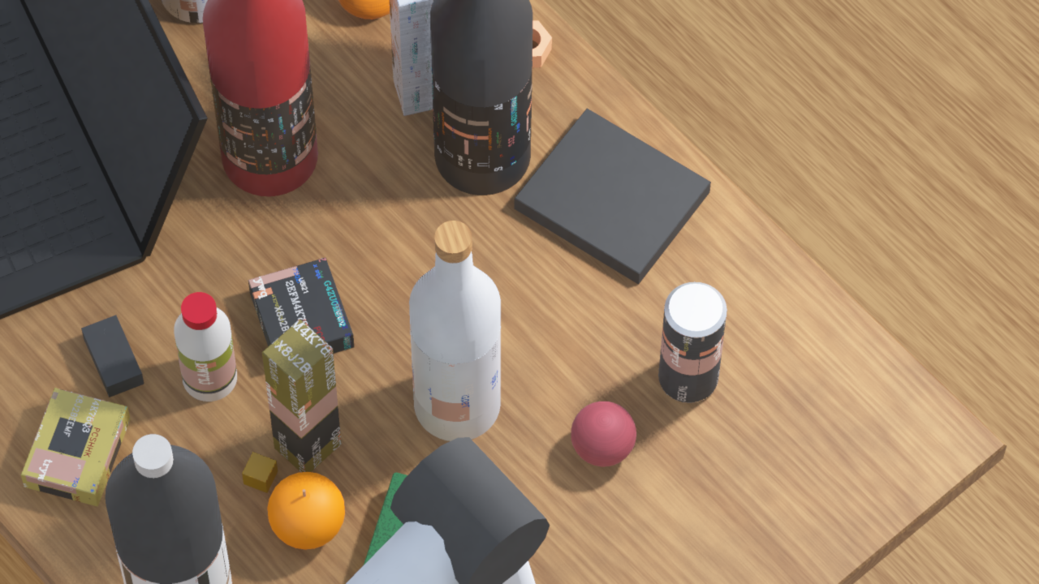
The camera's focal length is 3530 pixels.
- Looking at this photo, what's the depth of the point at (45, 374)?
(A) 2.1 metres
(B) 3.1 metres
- (B) 3.1 metres
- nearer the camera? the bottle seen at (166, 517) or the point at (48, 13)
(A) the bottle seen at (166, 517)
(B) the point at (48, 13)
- (A) the bottle seen at (166, 517)
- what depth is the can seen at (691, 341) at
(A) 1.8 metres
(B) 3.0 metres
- (B) 3.0 metres
